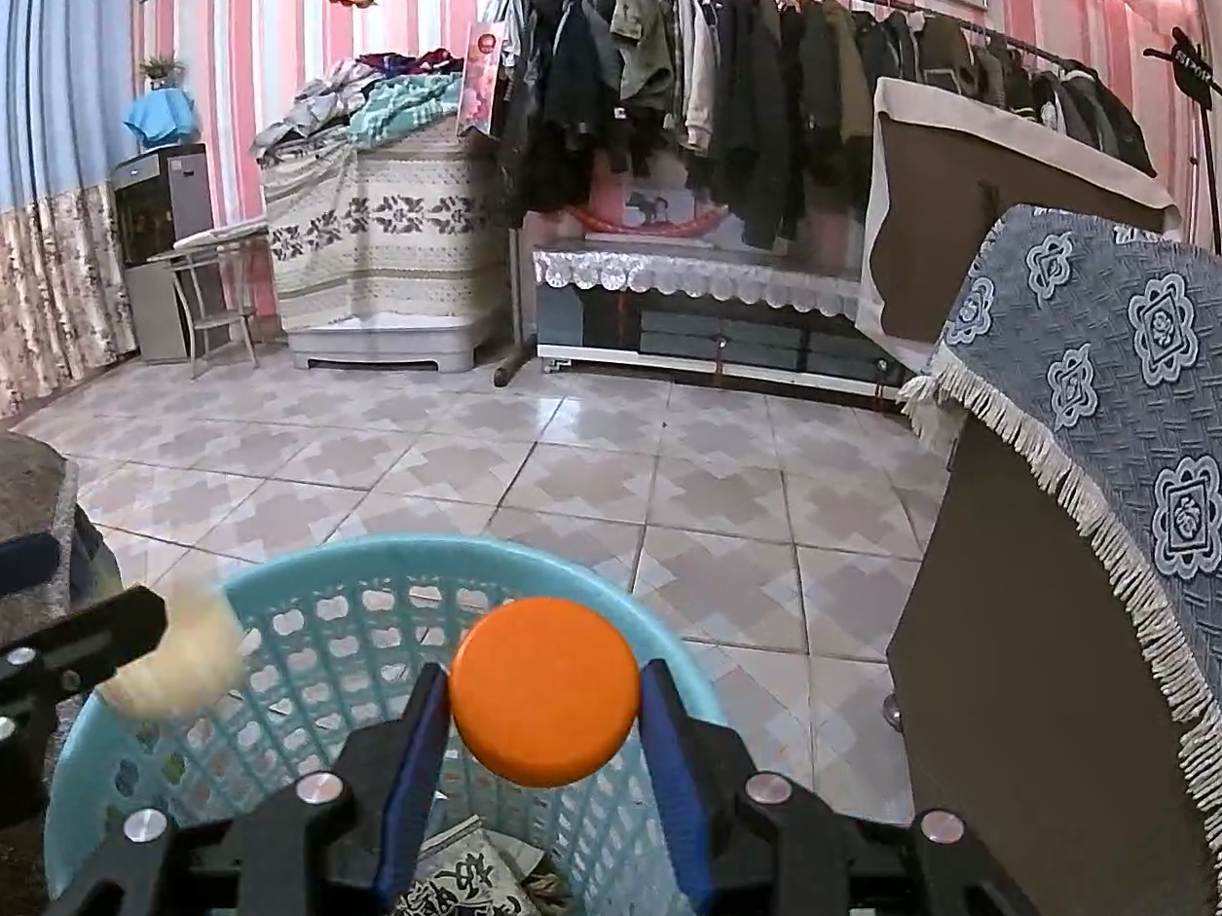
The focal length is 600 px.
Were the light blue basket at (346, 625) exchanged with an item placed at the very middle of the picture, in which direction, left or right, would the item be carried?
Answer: left
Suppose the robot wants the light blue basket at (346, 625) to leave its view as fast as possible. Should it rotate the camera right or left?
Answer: right
